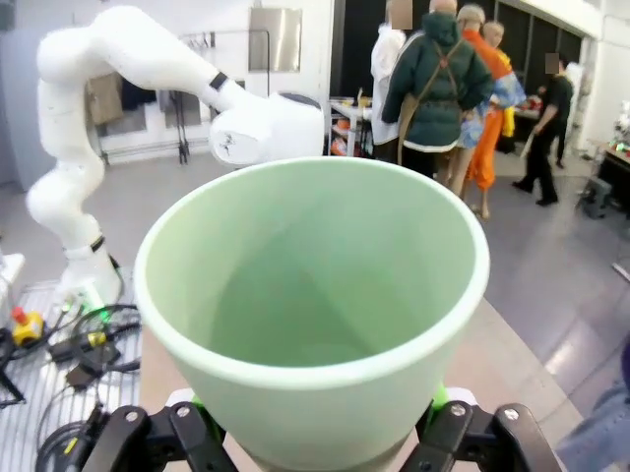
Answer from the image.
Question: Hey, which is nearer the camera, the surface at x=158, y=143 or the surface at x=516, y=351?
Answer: The surface at x=516, y=351.

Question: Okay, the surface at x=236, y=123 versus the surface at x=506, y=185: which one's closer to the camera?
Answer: The surface at x=236, y=123.

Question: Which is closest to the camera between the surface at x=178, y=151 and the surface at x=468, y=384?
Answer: The surface at x=468, y=384.

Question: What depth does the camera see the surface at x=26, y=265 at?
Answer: 2.05 meters.

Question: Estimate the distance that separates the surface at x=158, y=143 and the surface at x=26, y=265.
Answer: 2.07 meters.

